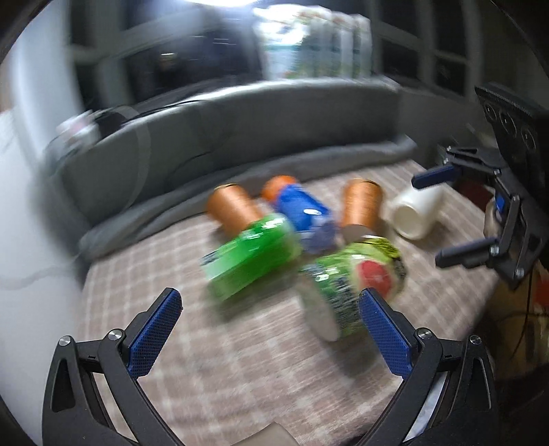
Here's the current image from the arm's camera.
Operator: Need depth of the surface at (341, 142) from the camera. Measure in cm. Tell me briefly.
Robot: The camera depth at the surface at (341, 142) is 46.0 cm.
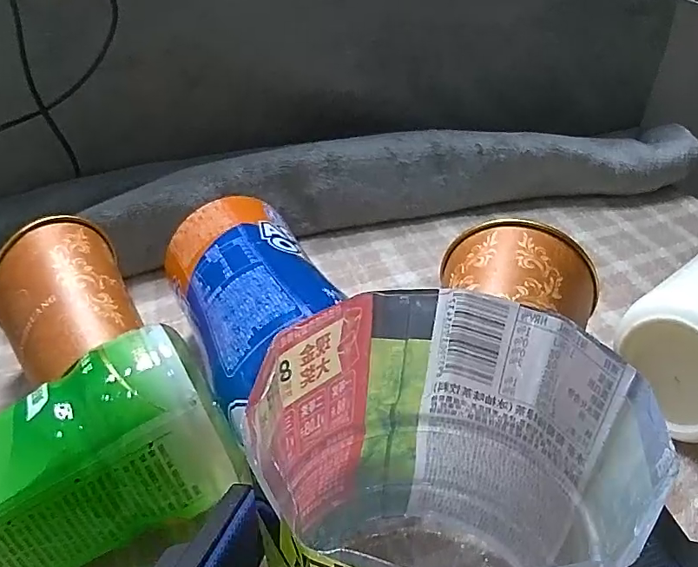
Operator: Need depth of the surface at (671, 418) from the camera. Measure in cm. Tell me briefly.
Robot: The camera depth at the surface at (671, 418) is 19.4 cm.
